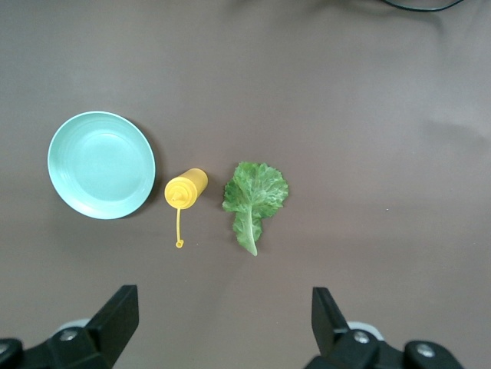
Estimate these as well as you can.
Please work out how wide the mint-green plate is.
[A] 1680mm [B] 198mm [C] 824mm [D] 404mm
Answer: B
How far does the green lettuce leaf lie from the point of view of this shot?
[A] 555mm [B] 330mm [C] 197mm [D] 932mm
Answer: A
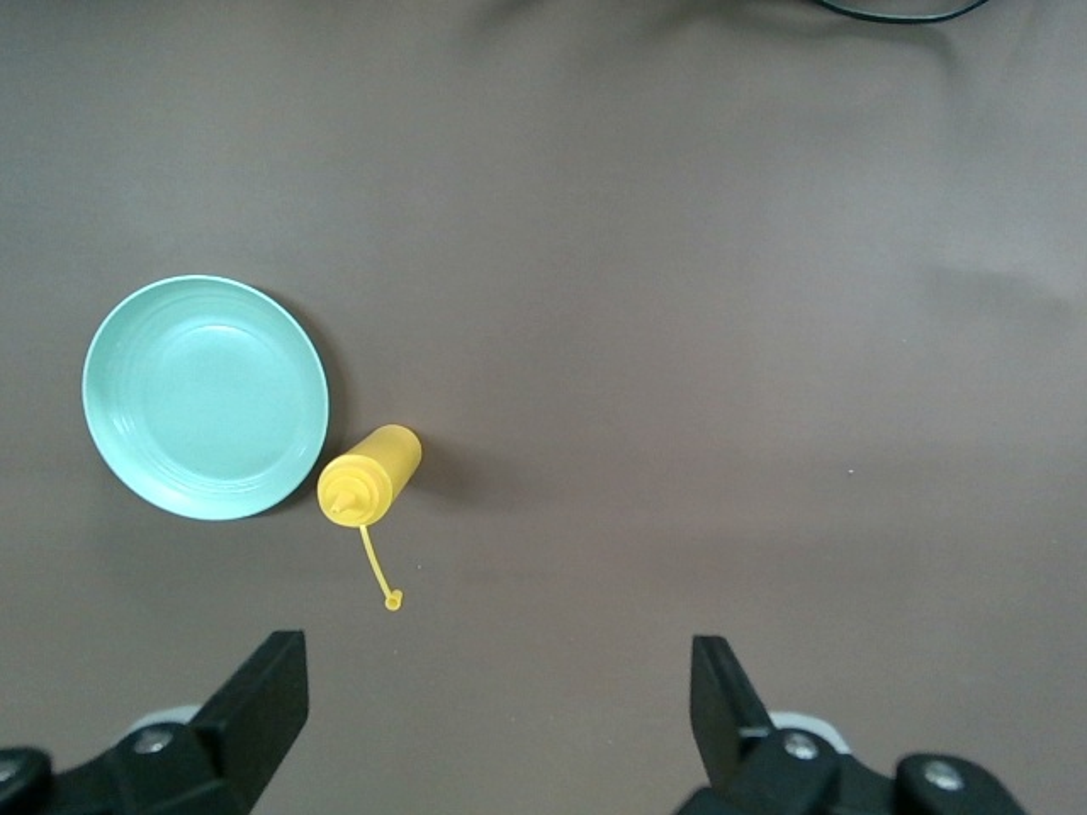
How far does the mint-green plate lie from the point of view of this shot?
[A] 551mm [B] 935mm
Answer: A
